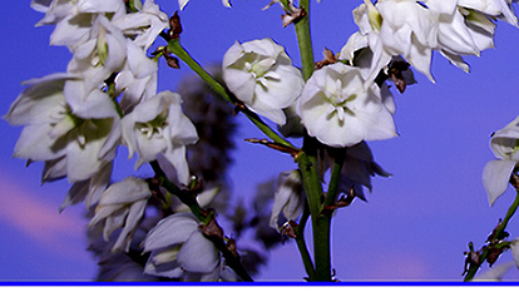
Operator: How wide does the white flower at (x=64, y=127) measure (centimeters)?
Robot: about 5.9 centimeters
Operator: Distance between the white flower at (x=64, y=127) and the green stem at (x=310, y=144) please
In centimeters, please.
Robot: about 14.0 centimeters
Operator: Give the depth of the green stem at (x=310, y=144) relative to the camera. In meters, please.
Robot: about 0.807 meters
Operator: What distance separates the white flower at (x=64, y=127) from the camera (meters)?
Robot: about 0.749 meters
